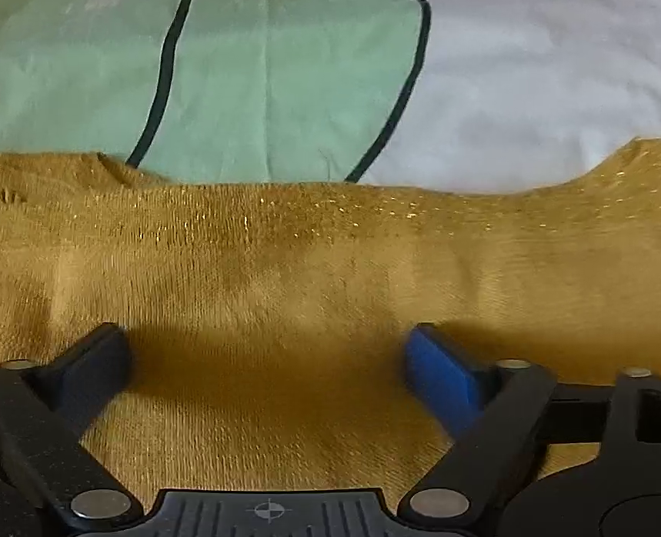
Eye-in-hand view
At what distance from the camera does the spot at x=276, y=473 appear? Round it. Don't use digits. Twelve centimetres
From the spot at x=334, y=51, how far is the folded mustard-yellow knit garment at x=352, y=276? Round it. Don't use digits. Ten centimetres
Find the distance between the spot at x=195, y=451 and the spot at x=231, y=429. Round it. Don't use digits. One centimetre
